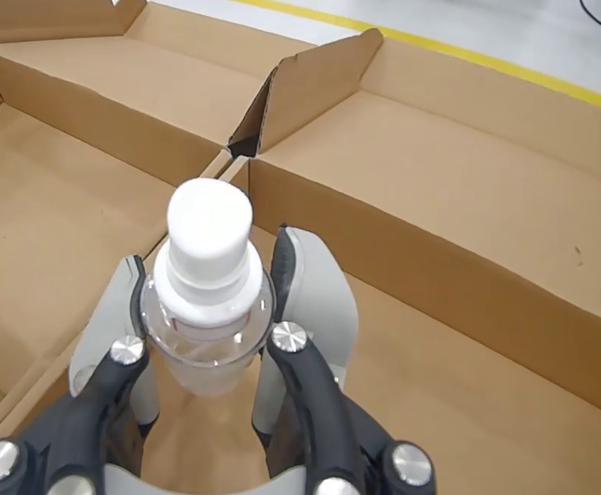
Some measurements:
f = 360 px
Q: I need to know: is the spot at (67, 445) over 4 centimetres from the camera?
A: yes
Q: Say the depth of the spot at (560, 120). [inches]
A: About 14.1 inches from the camera.
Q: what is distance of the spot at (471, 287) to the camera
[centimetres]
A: The spot at (471, 287) sits about 22.6 centimetres away.
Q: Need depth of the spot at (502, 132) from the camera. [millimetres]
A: Roughly 364 millimetres.
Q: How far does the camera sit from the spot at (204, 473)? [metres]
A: I'd estimate 0.191 metres.
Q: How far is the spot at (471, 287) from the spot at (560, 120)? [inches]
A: Around 9.1 inches, point to point.
